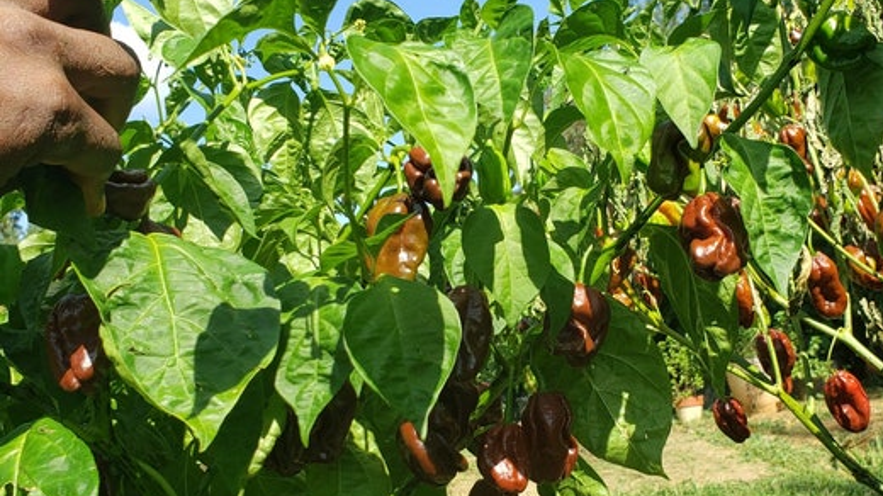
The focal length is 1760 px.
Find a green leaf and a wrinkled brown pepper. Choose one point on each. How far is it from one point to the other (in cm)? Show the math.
Green leaf: at (185, 325), depth ≈ 77.5 cm
Wrinkled brown pepper: at (73, 342), depth ≈ 81.8 cm
Offset across the image ≈ 6.1 cm
Depth offset = 81.8 - 77.5 = 4.3 cm
Straight-line distance = √(offset across the image² + depth offset²) = √(6.1² + 4.3²) = 7.5 cm
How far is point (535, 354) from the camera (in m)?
0.952
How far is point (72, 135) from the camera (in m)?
0.759
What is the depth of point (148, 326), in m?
0.771
